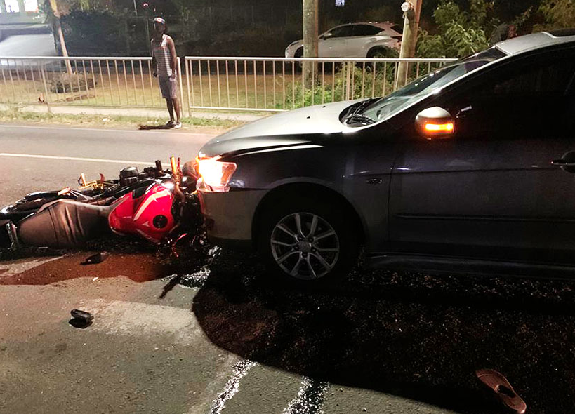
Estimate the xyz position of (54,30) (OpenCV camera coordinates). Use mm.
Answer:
(-12067, -9142, 25936)

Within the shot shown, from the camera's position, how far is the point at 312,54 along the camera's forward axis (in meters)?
11.7

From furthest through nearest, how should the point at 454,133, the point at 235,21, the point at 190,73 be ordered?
the point at 235,21 > the point at 190,73 > the point at 454,133

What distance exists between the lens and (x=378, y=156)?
10.6 ft

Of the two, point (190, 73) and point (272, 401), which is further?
point (190, 73)

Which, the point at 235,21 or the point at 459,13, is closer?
the point at 459,13

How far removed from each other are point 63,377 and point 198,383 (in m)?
0.78

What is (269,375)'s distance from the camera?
283 centimetres

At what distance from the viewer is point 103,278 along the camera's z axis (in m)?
4.03

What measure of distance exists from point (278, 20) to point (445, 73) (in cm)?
2482

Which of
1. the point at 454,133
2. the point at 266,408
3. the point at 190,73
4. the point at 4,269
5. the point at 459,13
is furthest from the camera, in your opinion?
the point at 459,13

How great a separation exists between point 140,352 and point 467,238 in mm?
2180

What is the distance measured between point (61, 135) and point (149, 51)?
1963 cm

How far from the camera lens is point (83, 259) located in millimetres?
4361

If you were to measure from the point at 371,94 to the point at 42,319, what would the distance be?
24.8 ft

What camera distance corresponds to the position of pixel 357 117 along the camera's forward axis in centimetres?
372

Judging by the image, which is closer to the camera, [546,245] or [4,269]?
[546,245]

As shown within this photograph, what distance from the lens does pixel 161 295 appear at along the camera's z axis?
3.76 meters

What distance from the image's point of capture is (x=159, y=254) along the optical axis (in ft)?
14.5

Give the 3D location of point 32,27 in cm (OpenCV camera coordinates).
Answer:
(-2040, -1442, 4010)

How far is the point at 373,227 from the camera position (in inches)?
133

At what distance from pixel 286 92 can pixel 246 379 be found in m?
9.86

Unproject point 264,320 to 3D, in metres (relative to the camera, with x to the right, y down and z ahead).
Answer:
(-0.15, 0.76, 3.36)
